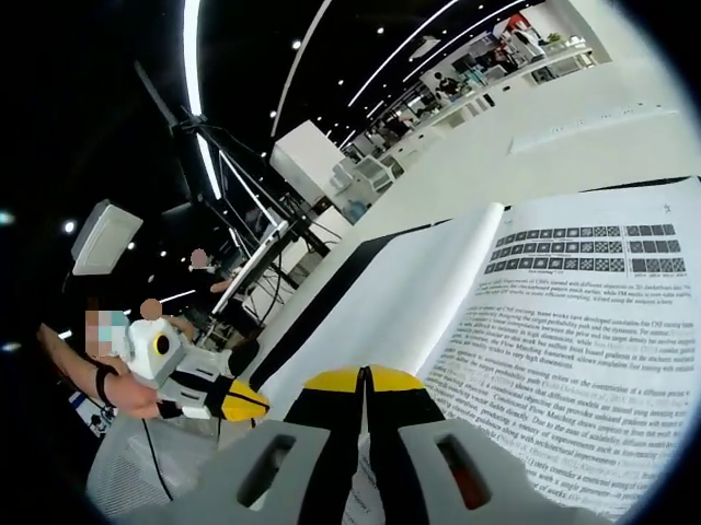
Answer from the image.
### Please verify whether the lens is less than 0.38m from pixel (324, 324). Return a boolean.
True

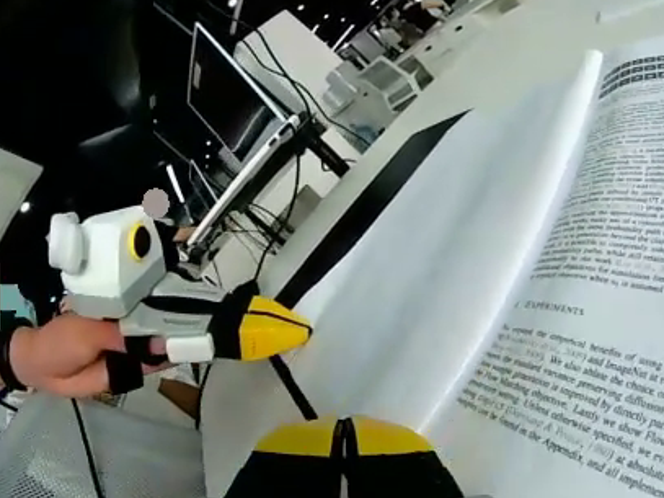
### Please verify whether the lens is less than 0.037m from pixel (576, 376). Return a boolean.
False

